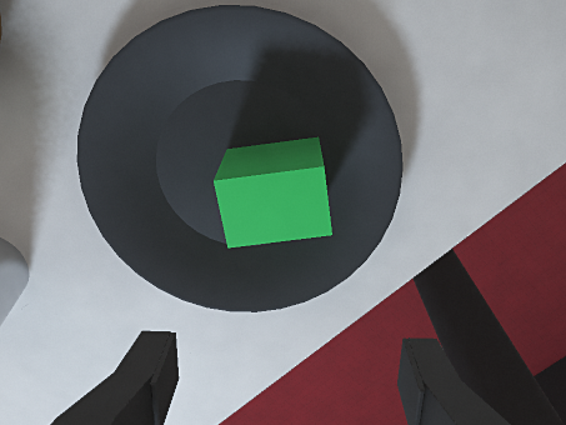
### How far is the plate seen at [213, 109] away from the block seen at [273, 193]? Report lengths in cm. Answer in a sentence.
The straight-line distance between the plate seen at [213, 109] and the block seen at [273, 193] is 7.8 centimetres.

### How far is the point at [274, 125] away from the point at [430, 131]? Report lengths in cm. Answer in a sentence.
The straight-line distance between the point at [274, 125] and the point at [430, 131] is 10.2 centimetres.

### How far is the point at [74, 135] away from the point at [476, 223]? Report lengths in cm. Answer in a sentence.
The straight-line distance between the point at [74, 135] and the point at [476, 223] is 27.8 centimetres.

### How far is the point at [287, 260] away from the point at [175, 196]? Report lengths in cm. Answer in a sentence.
The straight-line distance between the point at [287, 260] and the point at [175, 196] is 8.9 centimetres.

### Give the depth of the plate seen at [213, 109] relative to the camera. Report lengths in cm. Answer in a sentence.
The depth of the plate seen at [213, 109] is 30.3 centimetres.

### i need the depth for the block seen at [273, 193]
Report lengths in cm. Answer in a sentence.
The estimated depth of the block seen at [273, 193] from the camera is 26.3 centimetres.

